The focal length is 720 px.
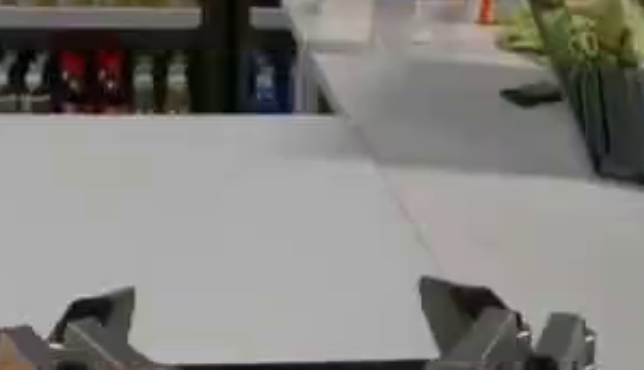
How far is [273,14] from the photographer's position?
1421 millimetres

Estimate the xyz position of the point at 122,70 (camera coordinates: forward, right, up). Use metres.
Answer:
(1.447, -0.416, 0.237)

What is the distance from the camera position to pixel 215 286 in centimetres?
47.5

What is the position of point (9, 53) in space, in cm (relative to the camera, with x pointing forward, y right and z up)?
(150.1, -68.4, 28.7)

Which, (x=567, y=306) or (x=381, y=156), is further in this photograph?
(x=381, y=156)

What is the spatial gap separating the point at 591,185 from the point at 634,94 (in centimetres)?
24.7

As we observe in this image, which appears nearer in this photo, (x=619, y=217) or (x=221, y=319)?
(x=221, y=319)

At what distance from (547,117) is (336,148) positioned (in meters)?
0.268

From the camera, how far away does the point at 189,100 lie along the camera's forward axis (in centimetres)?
147.8

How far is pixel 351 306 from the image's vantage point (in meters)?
0.469

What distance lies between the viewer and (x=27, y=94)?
138.2 centimetres

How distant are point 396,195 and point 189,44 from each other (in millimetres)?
1084

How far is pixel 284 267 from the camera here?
1.644 feet

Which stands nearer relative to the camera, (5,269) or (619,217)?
(5,269)

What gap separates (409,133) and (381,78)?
6.94 inches

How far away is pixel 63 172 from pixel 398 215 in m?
0.286

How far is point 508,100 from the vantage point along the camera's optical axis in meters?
0.855

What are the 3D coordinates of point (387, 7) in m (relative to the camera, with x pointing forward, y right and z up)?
(0.960, 0.087, 0.238)

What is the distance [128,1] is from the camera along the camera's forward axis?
137.1cm

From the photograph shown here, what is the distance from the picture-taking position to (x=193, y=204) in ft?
1.868

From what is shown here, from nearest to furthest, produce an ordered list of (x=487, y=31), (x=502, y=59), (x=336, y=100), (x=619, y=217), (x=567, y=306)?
(x=567, y=306) < (x=619, y=217) < (x=336, y=100) < (x=502, y=59) < (x=487, y=31)

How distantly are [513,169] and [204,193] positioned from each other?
291 millimetres

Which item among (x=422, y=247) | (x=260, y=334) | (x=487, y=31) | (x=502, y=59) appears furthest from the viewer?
(x=487, y=31)
